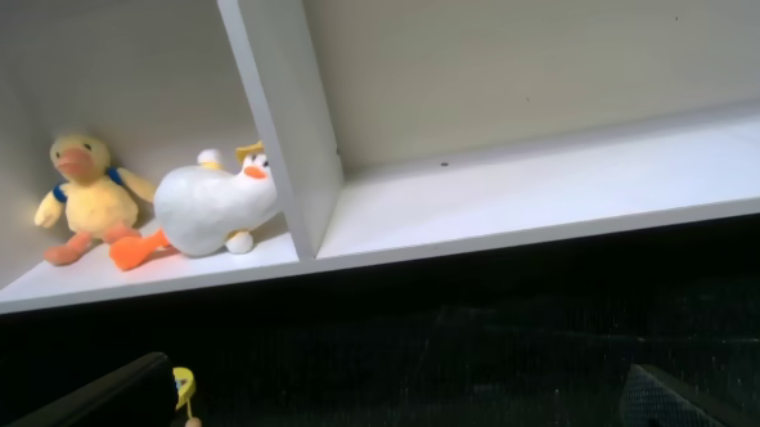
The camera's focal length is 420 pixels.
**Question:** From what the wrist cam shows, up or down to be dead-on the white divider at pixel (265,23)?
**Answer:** up

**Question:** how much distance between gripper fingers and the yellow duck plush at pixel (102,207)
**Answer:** 44.1 cm

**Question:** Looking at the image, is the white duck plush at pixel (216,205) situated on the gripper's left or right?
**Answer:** left

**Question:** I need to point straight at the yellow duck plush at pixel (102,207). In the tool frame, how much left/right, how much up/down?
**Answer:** 28.8 cm left / 10.3 cm down

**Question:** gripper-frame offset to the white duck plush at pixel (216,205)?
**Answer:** 13.3 cm left / 6.3 cm down / 23.9 cm forward

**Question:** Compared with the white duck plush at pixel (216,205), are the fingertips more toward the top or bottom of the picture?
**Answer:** bottom

